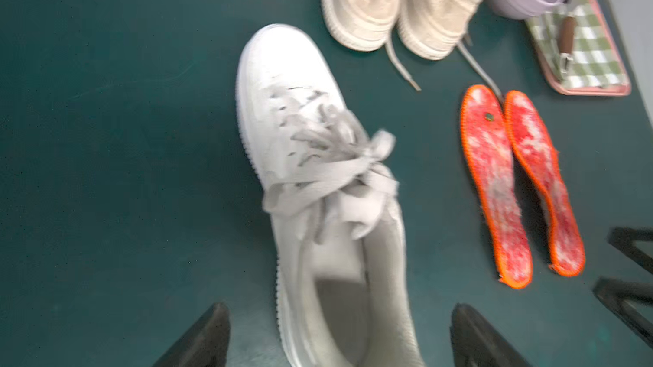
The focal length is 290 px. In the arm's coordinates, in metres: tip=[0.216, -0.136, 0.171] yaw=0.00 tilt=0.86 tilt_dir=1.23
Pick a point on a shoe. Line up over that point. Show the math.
Shoe: pixel (320, 204)
Spot straight below the gripper: (294, 303)
Gap right in the image ≈ 0.009 m
Gap up in the image ≈ 0.049 m
Image right, in the arm's axes = (cos(yaw), sin(yaw)) = (cos(0.00), sin(0.00)) = (1.000, 0.000)
Image up, in the arm's axes = (-sin(yaw), cos(yaw)) = (0.000, 1.000)
Move = gap right · image right + gap up · image up = 0.009 · (1.000, 0.000) + 0.049 · (0.000, 1.000) = (0.009, 0.049) m
Target = tip + move = (0.216, -0.136) + (0.009, 0.049) = (0.225, -0.087) m
Length of the move = √(0.009² + 0.049²) = 0.050 m
Lined up already (within 0.02 m)? 0.050 ≥ 0.02, so no
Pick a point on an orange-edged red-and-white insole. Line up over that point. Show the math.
Orange-edged red-and-white insole: pixel (531, 142)
Spot straight below the gripper: (294, 303)
Gap right in the image ≈ 0.330 m
Gap up in the image ≈ 0.164 m
Image right, in the arm's axes = (cos(yaw), sin(yaw)) = (cos(0.00), sin(0.00)) = (1.000, 0.000)
Image up, in the arm's axes = (-sin(yaw), cos(yaw)) = (0.000, 1.000)
Move = gap right · image right + gap up · image up = 0.330 · (1.000, 0.000) + 0.164 · (0.000, 1.000) = (0.330, 0.164) m
Target = tip + move = (0.216, -0.136) + (0.330, 0.164) = (0.546, 0.028) m
Length of the move = √(0.330² + 0.164²) = 0.369 m
Lined up already (within 0.02 m)? 0.369 ≥ 0.02, so no
